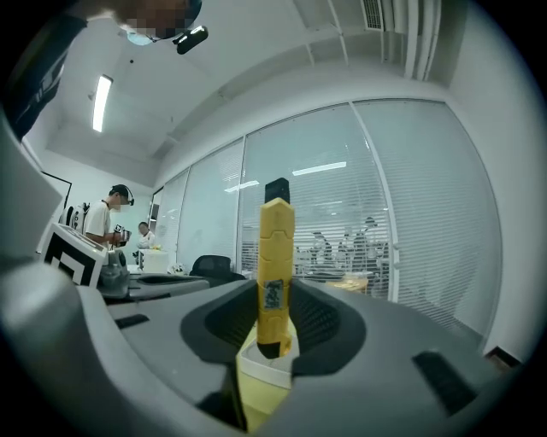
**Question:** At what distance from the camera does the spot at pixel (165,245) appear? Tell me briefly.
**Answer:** About 1626 mm from the camera.

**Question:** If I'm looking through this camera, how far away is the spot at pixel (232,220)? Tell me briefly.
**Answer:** The camera is 1065 mm from the spot at pixel (232,220).

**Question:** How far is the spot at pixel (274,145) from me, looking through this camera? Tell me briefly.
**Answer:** I'd estimate 1037 mm.

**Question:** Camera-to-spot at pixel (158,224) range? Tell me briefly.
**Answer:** The camera is 1928 mm from the spot at pixel (158,224).

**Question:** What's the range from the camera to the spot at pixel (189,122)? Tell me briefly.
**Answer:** Around 1864 mm.

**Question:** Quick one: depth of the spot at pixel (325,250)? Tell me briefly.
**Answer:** The camera is 724 mm from the spot at pixel (325,250).

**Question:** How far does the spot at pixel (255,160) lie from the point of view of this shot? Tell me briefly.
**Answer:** The depth is 1098 mm.

